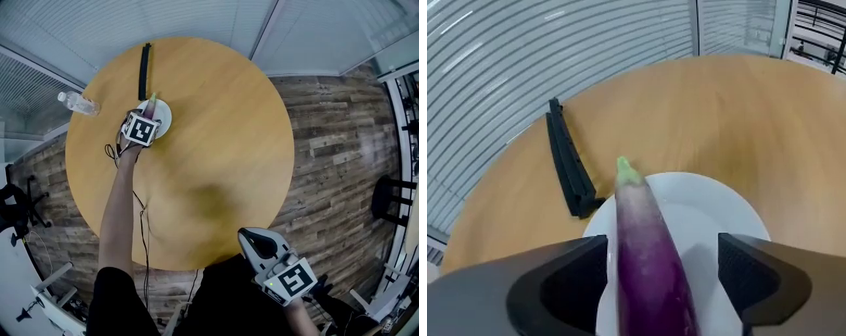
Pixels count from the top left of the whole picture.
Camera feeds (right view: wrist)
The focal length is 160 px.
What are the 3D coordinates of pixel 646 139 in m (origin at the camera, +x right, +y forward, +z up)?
(0.014, 0.220, 0.038)

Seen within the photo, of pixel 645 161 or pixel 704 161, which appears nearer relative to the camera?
pixel 704 161

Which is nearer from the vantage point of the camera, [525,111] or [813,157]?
[813,157]

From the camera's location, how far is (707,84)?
264 millimetres

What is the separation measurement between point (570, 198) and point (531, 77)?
11.69 inches

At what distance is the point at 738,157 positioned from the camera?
162 millimetres

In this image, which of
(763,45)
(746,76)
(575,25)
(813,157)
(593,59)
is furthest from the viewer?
(763,45)

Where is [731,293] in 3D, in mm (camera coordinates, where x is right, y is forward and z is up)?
(46, 66, -67)

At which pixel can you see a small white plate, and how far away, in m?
[719,212], 0.128 m

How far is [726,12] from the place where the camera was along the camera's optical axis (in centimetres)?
46.6

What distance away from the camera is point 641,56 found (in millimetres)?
422

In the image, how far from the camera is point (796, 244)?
97 millimetres

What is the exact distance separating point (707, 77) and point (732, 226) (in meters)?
0.287

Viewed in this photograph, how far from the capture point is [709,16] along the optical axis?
1.436ft

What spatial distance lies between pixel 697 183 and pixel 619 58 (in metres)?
0.405

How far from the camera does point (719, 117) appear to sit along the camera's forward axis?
0.206 m

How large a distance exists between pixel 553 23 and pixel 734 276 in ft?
1.491

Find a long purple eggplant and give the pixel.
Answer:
(654, 300)

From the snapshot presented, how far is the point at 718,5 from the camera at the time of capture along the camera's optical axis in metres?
0.421
